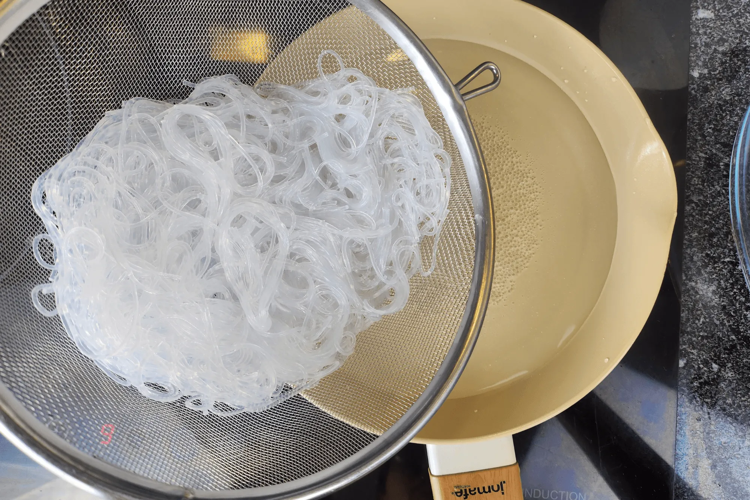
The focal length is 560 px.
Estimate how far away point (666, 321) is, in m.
0.32
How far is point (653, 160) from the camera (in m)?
0.28
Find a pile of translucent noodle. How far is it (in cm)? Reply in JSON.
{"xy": [238, 233], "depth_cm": 24.8}
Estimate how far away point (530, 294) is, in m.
0.30
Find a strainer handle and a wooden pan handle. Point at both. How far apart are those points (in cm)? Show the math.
Strainer handle: at (476, 74), depth: about 24.6 cm
Wooden pan handle: at (479, 484), depth: about 28.6 cm
Gap in the image plane: about 19.7 cm
Depth gap = 28.6 - 24.6 = 4.0 cm
Straight-line distance = sqrt(gap in the image plane^2 + depth gap^2) = sqrt(19.7^2 + 4.0^2) = 20.1 cm
